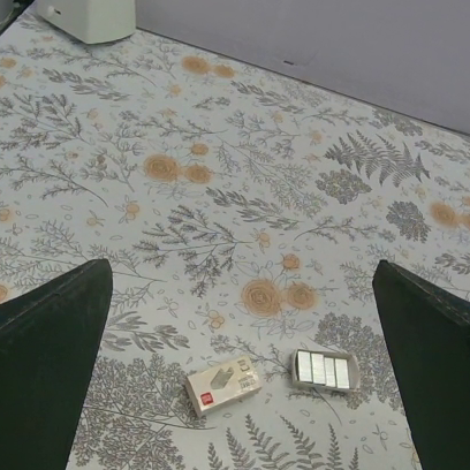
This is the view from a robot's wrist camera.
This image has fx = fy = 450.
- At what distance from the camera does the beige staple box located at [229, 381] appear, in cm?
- 36.1 centimeters
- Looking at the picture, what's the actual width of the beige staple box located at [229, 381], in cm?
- 2.9 centimeters
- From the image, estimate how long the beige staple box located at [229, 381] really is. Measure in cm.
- 5.7 centimeters
